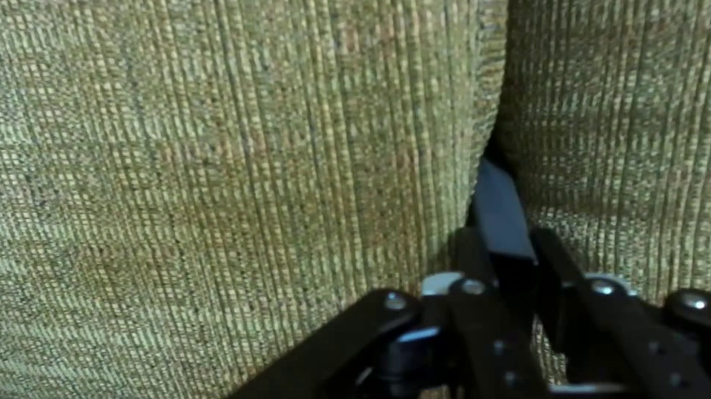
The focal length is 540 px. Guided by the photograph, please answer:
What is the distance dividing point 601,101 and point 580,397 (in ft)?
0.38

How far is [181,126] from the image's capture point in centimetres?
17.1

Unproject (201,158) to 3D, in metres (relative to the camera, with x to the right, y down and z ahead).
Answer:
(-0.047, -0.013, 0.172)

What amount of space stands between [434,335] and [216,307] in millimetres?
98

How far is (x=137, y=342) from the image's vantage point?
0.21 metres

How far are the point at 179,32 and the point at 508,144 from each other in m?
0.12

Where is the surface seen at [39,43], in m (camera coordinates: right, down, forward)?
(-0.095, -0.047, 0.175)

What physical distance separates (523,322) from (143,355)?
14.1cm

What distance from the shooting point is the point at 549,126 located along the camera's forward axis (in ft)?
0.63

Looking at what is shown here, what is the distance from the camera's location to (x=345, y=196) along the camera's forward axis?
16.5 cm

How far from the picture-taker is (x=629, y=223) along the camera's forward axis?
180mm

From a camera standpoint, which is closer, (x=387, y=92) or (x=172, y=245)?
(x=387, y=92)

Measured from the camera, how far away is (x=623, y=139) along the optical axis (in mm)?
173

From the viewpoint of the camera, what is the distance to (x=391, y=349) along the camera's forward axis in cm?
11.0

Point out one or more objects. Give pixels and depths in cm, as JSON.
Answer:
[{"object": "black remote", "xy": [503, 215], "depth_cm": 16.9}]

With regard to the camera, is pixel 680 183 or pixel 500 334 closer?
pixel 500 334

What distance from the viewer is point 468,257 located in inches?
5.68
